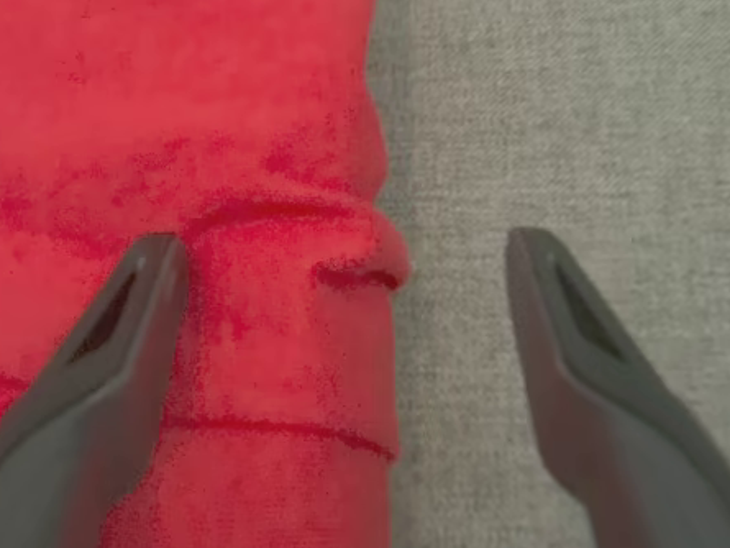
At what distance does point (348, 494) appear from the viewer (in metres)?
0.101

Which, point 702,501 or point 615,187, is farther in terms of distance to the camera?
point 615,187

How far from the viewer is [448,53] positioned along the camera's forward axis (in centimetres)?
14.5

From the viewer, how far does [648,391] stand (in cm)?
8.2

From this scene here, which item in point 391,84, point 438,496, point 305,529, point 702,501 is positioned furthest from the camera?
point 391,84

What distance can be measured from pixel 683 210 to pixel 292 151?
0.212 feet

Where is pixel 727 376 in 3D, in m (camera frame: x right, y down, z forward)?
(0.052, 0.014, 0.121)

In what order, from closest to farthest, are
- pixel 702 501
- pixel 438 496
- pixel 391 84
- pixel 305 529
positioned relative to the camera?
pixel 702 501 < pixel 305 529 < pixel 438 496 < pixel 391 84

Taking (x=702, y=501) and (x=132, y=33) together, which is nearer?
(x=702, y=501)

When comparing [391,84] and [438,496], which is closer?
[438,496]

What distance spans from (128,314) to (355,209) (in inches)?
1.31

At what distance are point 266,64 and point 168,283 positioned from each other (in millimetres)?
35

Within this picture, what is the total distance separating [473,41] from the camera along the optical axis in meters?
0.145

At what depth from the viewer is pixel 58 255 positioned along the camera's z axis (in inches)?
4.31

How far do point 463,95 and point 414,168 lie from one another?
0.017 metres

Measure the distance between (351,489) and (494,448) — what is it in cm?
2.8

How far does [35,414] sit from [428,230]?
2.86 inches

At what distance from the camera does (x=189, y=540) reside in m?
0.097

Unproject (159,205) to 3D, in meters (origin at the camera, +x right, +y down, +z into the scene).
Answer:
(-0.028, -0.009, 0.109)

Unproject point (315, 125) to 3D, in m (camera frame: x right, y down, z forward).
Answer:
(-0.007, -0.020, 0.108)

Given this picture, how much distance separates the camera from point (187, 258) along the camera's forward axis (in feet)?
0.353

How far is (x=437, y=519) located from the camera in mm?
118

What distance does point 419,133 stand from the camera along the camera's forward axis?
0.139 m
